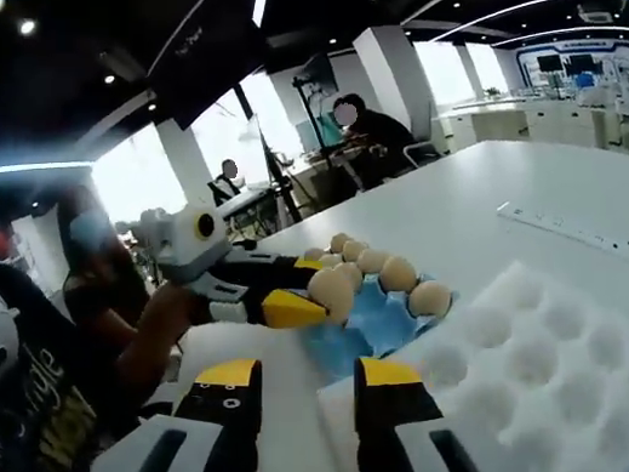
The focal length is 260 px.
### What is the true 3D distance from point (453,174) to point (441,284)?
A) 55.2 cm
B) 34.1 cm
A

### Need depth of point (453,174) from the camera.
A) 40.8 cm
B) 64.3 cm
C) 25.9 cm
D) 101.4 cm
B

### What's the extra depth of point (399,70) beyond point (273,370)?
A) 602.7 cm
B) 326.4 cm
B

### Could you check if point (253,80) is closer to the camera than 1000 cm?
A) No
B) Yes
B

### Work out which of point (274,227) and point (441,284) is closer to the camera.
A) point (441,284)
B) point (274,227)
A

